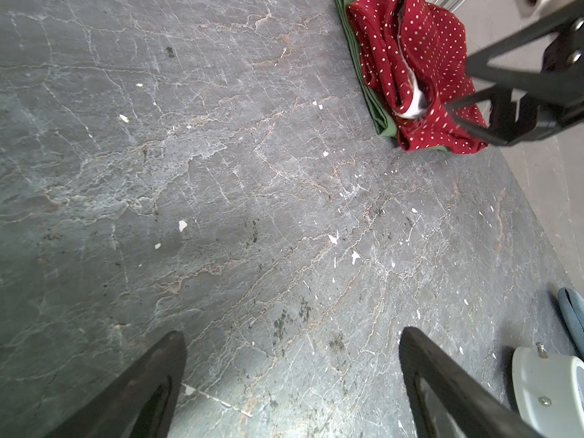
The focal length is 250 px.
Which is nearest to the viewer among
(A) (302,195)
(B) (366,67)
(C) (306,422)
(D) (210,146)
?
(C) (306,422)

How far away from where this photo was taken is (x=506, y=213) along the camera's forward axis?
401 mm

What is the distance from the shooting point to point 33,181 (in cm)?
11.7

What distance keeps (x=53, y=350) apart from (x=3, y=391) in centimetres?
1.6

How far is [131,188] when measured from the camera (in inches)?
5.36

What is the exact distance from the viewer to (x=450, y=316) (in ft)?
0.795

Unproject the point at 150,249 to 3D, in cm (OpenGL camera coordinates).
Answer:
(-7.6, -1.5, -13.2)

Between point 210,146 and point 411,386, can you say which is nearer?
point 411,386

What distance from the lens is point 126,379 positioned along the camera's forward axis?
0.068m

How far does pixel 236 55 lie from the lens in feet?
0.683

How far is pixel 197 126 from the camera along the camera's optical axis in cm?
16.9

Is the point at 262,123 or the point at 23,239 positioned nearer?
the point at 23,239

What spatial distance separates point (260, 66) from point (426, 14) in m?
0.241

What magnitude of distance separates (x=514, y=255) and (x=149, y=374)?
0.474 m

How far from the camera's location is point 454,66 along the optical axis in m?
0.326

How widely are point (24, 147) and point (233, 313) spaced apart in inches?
5.12

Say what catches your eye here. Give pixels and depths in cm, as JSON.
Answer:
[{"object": "red polka-dot skirt", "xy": [433, 49], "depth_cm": 30.0}, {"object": "dark green skirt", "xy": [384, 122], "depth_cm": 26.8}]

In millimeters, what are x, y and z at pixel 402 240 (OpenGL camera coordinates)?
(109, -19, -242)
